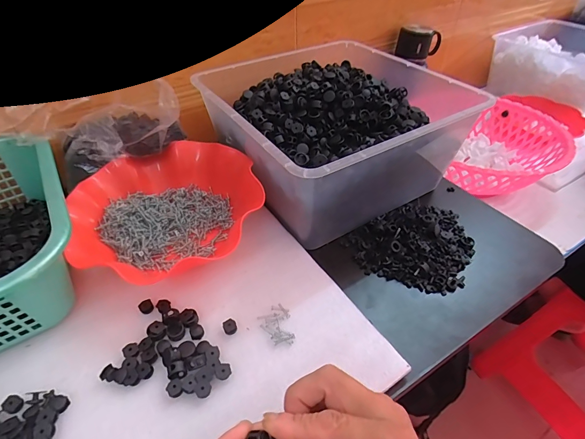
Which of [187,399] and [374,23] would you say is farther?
[374,23]

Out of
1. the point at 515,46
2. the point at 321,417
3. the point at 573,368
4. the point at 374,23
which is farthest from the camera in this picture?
the point at 573,368

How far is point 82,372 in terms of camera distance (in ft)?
1.032

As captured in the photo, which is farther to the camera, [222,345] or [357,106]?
[357,106]

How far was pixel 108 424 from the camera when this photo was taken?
286 mm

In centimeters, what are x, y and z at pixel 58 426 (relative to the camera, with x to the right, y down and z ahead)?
(-19.3, 17.0, 28.3)

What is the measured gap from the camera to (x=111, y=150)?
16.13 inches

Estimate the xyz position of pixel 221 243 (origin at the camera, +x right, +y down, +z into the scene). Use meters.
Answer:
(-0.085, 0.029, 0.414)

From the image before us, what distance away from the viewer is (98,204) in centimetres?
43.2

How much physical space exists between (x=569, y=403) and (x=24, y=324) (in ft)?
3.634

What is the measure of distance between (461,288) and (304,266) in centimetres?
17.9

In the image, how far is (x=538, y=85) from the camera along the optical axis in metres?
0.824

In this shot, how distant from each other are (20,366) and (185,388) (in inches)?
6.29

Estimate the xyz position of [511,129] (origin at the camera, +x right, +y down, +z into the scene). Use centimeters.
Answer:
(45.8, -18.9, 72.0)

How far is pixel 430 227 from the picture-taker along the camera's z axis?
0.431 m

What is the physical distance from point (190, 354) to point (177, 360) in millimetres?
14

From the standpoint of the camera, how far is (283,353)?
32.6 cm

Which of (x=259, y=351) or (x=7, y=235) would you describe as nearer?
(x=259, y=351)

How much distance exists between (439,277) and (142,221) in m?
0.360

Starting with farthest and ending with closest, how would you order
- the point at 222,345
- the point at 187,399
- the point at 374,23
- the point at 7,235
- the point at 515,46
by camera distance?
1. the point at 515,46
2. the point at 374,23
3. the point at 7,235
4. the point at 222,345
5. the point at 187,399

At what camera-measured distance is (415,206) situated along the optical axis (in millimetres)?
481

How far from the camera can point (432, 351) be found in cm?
33.7

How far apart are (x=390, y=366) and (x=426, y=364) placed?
4.3cm
